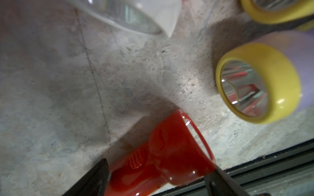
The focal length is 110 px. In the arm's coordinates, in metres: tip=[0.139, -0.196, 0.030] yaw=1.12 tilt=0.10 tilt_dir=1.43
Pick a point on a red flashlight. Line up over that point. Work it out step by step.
Red flashlight: at (170, 153)
Where the gripper would land: (155, 162)
Gap right in the picture ≈ 0.010 m
Gap up in the picture ≈ 0.021 m
Picture right, in the arm's axes = (cos(yaw), sin(yaw)) = (cos(1.12), sin(1.12)) = (0.436, 0.900)
Picture up, in the arm's axes = (-sin(yaw), cos(yaw)) = (-0.900, 0.436)
Move = gap right · picture right + gap up · picture up = 0.010 · (0.436, 0.900) + 0.021 · (-0.900, 0.436) = (-0.015, 0.018) m
New position = tip + move = (0.139, -0.196) + (-0.015, 0.018) = (0.124, -0.178) m
Distance to move = √((-0.015)² + 0.018²) = 0.023 m
Already lined up (within 0.02 m)? 0.023 ≥ 0.02, so no
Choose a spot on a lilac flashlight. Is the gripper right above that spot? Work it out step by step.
Lilac flashlight: at (271, 84)
Where the gripper would land: (155, 162)
Gap right in the picture ≈ 0.063 m
Gap up in the picture ≈ 0.068 m
Picture right, in the arm's axes = (cos(yaw), sin(yaw)) = (cos(1.12), sin(1.12)) = (0.436, 0.900)
Picture up, in the arm's axes = (-sin(yaw), cos(yaw)) = (-0.900, 0.436)
Move = gap right · picture right + gap up · picture up = 0.063 · (0.436, 0.900) + 0.068 · (-0.900, 0.436) = (-0.034, 0.086) m
New position = tip + move = (0.139, -0.196) + (-0.034, 0.086) = (0.105, -0.110) m
Distance to move = √((-0.034)² + 0.086²) = 0.092 m
Lined up (within 0.02 m)? 0.092 ≥ 0.02, so no
